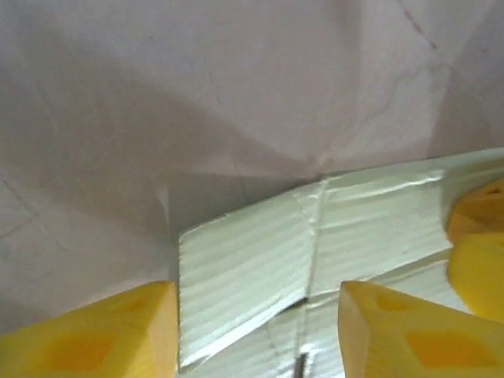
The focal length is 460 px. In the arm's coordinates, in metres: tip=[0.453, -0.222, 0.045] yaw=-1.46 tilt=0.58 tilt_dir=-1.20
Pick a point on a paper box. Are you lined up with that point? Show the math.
Paper box: at (261, 254)
Spot straight below the gripper: (218, 263)
Error right in the picture ≈ 0.013 m
Error up in the picture ≈ -0.002 m
Picture right, in the arm's axes = (cos(yaw), sin(yaw)) = (cos(-1.46), sin(-1.46)) = (0.111, -0.994)
Picture up, in the arm's axes = (-sin(yaw), cos(yaw)) = (0.994, 0.111)
Move = error right × picture right + error up × picture up = 0.013 × (0.111, -0.994) + (-0.002) × (0.994, 0.111) = (-0.001, -0.013) m
Goal = tip + move = (0.453, -0.222) + (-0.001, -0.013) = (0.452, -0.235) m
Length of the move = √((-0.001)² + (-0.013)²) = 0.013 m
Lined up (within 0.02 m)? 0.013 < 0.02, so yes
